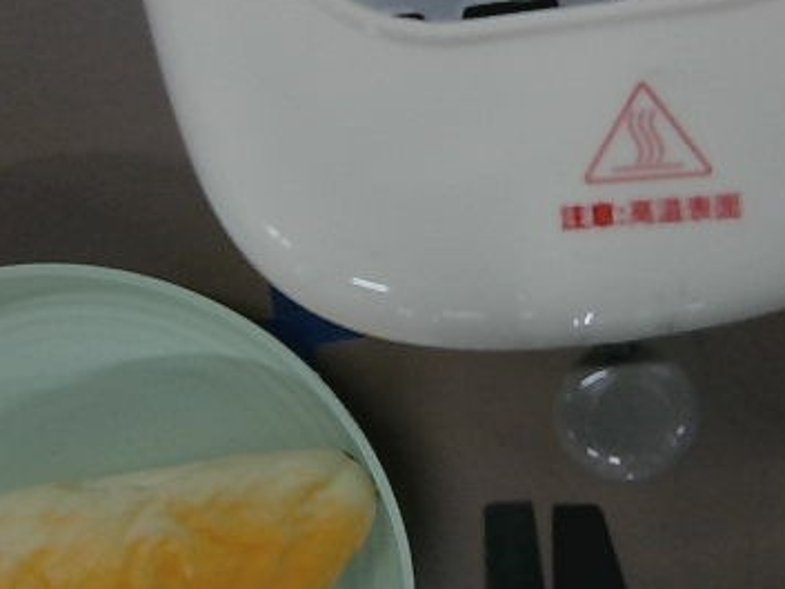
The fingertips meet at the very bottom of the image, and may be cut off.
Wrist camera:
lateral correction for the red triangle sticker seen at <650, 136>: Right.
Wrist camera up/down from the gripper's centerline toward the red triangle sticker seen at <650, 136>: Up.
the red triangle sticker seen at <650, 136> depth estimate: 5.7 inches.
